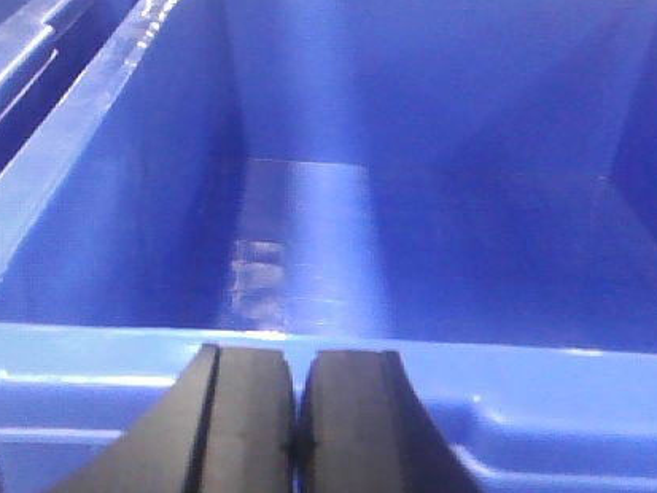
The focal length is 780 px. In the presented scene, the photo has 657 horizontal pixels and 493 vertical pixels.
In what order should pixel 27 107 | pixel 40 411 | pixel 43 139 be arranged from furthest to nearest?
pixel 27 107 → pixel 43 139 → pixel 40 411

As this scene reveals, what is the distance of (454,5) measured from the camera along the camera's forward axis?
1.840 ft

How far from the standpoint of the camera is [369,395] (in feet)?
0.346

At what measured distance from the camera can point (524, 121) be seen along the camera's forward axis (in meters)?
0.602

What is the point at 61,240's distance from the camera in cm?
21.7

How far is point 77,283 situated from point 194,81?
235mm

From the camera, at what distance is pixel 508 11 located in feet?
1.851

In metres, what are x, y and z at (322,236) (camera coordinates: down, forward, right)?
(-0.007, 0.520, -0.004)

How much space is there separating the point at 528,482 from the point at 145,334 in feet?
0.254

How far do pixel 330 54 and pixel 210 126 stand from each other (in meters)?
0.116

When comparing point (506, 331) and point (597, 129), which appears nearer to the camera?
point (506, 331)

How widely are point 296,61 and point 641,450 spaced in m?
0.471

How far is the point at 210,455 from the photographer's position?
91 mm

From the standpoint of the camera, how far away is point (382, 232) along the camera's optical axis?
0.531 m

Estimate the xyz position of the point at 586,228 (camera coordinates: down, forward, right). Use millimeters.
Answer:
(-13, 555, 176)

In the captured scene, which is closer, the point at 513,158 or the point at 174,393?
the point at 174,393

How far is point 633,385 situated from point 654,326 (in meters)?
0.335

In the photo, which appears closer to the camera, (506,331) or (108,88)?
(108,88)

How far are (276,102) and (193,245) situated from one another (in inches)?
7.01

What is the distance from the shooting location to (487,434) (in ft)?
0.475

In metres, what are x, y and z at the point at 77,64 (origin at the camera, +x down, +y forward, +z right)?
(-0.099, 0.418, -0.136)

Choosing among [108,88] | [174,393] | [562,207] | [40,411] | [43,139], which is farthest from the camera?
[562,207]

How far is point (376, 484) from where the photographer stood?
0.279 feet
